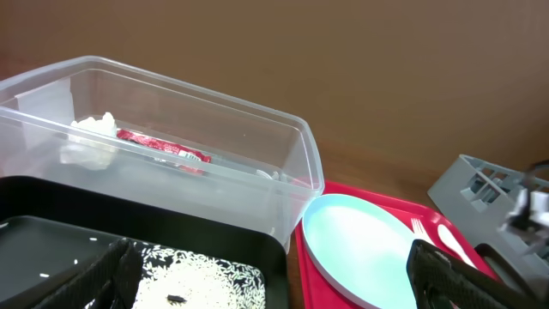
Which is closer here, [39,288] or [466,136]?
[39,288]

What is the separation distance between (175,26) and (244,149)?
0.935ft

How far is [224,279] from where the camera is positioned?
0.267 meters

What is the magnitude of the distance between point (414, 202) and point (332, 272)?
0.996ft

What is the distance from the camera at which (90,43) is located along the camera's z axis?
1.726 feet

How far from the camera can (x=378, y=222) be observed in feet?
1.337

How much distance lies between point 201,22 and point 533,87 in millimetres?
729

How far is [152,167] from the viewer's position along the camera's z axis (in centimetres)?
24.7

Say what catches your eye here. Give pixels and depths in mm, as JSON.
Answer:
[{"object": "spoon", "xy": [446, 240], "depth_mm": 434}]

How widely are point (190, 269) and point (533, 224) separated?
13.90 inches

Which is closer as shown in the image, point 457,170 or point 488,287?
point 488,287

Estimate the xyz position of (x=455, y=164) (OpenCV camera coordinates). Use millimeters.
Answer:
(348, 18, 533)

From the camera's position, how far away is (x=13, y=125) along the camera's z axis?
0.739 ft

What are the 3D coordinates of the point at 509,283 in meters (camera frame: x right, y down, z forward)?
(0.327, 0.179, 0.385)

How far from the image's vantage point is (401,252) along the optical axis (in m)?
0.377

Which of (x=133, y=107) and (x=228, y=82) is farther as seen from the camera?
(x=228, y=82)

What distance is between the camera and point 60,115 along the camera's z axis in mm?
329

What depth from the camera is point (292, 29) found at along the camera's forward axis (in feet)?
1.748
